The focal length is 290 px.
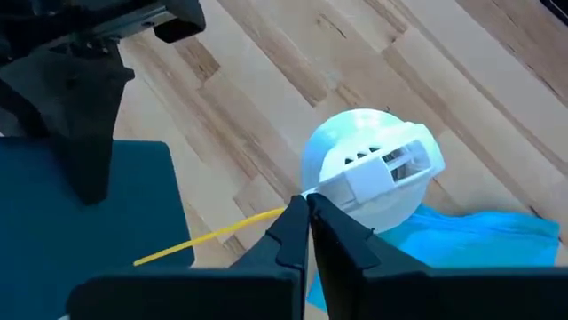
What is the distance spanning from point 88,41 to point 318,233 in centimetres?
15.2

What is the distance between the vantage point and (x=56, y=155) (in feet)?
0.504

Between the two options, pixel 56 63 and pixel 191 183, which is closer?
pixel 56 63

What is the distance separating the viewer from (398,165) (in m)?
0.100

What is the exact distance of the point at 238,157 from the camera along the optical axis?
0.327 meters

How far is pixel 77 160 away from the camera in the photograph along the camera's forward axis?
0.517 feet

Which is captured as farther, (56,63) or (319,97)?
(319,97)

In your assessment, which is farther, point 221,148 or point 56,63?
point 221,148

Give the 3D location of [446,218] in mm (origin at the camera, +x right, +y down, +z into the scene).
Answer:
(154, 54, 275)

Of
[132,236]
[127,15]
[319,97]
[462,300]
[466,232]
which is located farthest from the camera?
[319,97]

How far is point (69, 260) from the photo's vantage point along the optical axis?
151mm

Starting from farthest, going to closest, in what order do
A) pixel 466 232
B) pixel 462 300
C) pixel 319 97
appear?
1. pixel 319 97
2. pixel 466 232
3. pixel 462 300

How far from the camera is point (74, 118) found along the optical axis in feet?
0.503

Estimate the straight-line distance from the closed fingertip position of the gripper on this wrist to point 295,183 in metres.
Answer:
0.206

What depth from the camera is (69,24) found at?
0.135 m

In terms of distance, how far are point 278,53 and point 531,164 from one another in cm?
28.0

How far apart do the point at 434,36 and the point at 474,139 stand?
0.113 metres

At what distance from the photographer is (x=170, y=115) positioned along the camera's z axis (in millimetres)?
341

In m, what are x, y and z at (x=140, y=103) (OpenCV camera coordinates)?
(-0.178, -0.072, 0.348)

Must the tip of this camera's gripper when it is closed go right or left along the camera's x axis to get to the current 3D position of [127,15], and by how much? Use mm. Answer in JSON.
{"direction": "left", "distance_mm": 84}

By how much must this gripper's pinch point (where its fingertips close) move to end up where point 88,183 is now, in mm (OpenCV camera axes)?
(-125, -7, 55)

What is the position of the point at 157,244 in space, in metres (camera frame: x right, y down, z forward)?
(-0.093, 0.059, 0.206)

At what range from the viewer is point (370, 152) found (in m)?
0.104

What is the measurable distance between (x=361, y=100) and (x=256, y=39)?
0.448ft

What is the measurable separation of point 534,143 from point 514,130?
0.073 feet

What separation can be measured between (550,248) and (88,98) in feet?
1.250

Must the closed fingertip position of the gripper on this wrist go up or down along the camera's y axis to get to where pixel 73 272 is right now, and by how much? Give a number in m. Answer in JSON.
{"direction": "down", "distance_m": 0.039}
